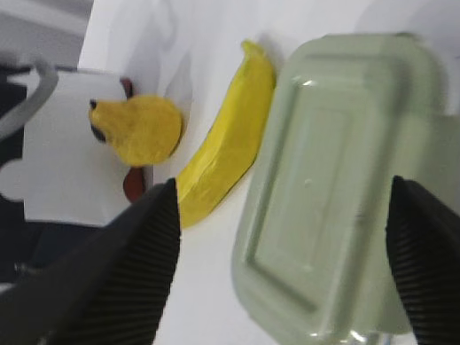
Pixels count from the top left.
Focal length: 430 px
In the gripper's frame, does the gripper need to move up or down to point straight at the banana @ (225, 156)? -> Down.
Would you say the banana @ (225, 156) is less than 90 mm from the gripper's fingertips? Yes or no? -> No.
